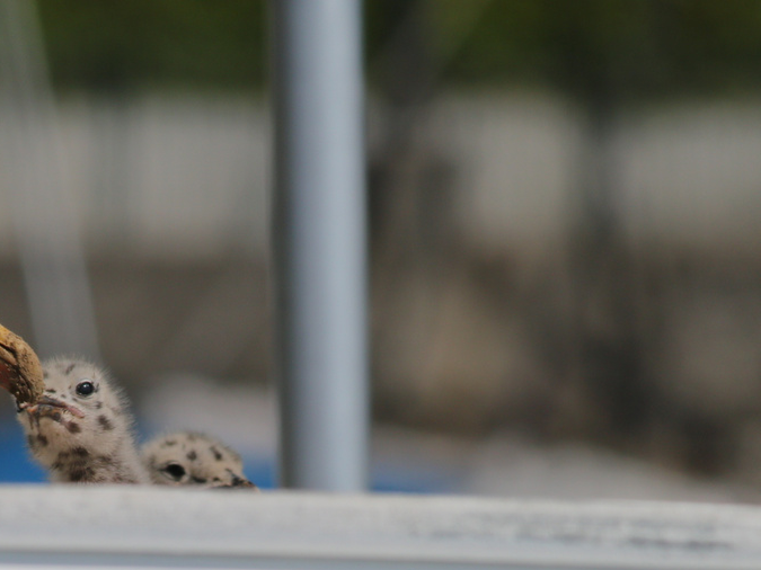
1. I'm about to grab the speckled gull chick at pixel (83, 426). How wide is it?
(1) 55 mm (2) 39 mm
(1)
2. What's the distance from my viewpoint to the speckled gull chick at pixel (83, 426)?
(1) 3392 mm (2) 1861 mm (3) 1021 mm
(3)
